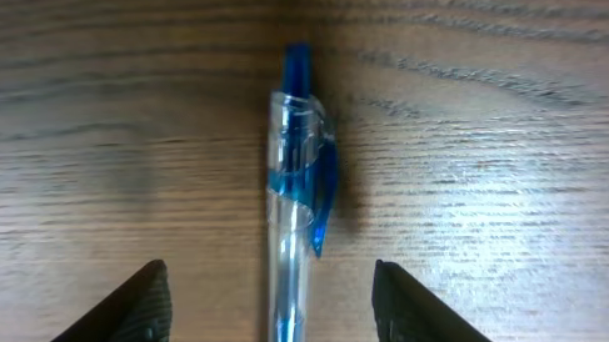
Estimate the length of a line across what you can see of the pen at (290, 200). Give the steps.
Physical size: about 1.6 cm
Opposite edges: (268, 200), (333, 201)
Apparent size = sqrt((333 - 268)^2 + (201 - 200)^2) = 65 px
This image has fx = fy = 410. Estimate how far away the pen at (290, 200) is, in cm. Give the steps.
Depth = focal length * physical size / apparent size = 410 * 1.6 / 65 = 10.1 cm
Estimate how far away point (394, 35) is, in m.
0.087
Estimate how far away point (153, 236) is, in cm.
11.5
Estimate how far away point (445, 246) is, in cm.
10.7
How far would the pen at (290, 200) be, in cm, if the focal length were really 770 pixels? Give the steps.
Depth = focal length * physical size / apparent size = 770 * 1.6 / 65 = 19.0 cm
